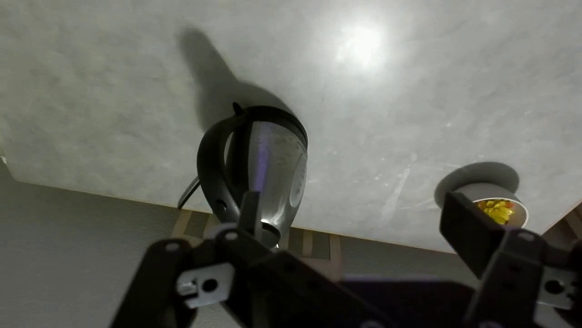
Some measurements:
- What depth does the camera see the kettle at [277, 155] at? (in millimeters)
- Roughly 512 millimeters from the viewpoint.
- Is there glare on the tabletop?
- Yes, a bright spot near the top
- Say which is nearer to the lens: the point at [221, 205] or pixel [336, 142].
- That would be the point at [221, 205].
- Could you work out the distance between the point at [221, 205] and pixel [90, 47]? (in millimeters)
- It comes to 343 millimeters.
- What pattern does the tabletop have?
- Mottled pale grey
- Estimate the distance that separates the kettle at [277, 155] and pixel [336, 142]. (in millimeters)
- About 156 millimeters, straight-line.
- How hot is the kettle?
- Can't tell from the photo
